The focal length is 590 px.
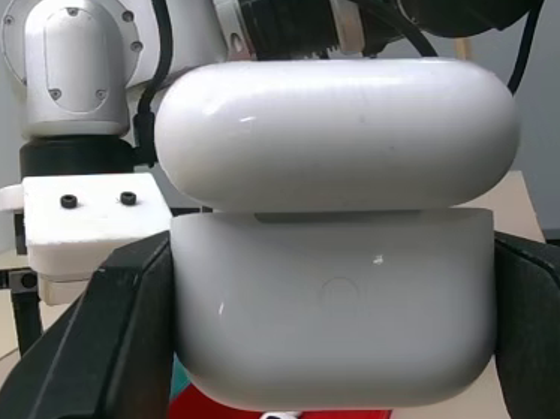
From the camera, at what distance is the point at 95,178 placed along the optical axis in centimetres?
21.7

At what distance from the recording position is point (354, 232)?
8.6cm

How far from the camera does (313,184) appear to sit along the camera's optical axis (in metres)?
0.078

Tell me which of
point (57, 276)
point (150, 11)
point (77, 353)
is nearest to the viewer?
point (77, 353)

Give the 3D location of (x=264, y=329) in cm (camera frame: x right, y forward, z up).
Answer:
(-0.2, 8.5, -1.7)

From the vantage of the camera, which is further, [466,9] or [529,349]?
[466,9]

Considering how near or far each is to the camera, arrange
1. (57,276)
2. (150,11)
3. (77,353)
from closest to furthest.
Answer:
1. (77,353)
2. (57,276)
3. (150,11)

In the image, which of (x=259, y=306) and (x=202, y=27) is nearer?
(x=259, y=306)

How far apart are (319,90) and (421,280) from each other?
0.101 feet

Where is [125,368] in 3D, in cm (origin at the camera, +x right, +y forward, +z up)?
(-1.8, 6.6, -1.8)

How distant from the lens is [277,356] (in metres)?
0.085

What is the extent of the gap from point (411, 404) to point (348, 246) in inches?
1.00

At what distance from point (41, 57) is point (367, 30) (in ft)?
0.467

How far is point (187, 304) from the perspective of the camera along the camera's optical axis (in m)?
0.088

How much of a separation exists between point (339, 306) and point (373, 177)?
0.065 ft

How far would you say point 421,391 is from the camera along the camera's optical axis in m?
0.084

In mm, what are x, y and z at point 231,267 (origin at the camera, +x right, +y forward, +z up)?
(-7, 86, -8)

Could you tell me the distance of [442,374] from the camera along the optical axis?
83 millimetres

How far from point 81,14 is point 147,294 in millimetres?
198

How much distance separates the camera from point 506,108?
0.259 feet

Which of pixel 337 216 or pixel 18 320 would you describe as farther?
pixel 18 320

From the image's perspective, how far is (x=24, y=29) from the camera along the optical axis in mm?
243
